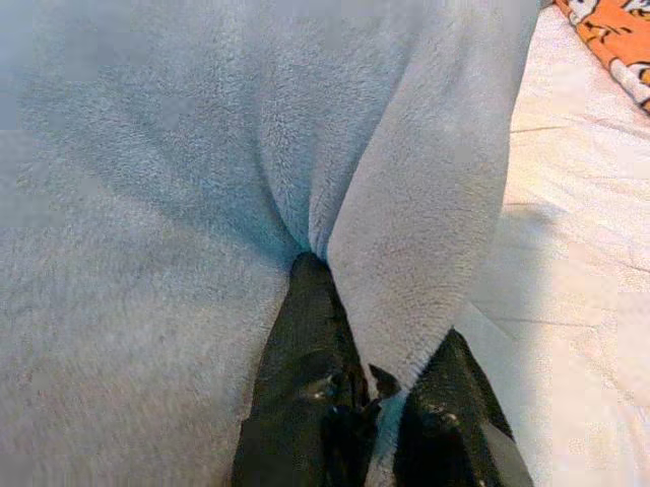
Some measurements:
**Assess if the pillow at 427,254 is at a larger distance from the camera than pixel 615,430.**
No

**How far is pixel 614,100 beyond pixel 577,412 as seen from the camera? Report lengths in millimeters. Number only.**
251

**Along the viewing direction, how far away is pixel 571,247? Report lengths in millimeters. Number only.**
315

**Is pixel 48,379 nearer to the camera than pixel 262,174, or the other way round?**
pixel 48,379

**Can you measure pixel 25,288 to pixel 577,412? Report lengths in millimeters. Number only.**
256

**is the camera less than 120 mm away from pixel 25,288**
Yes

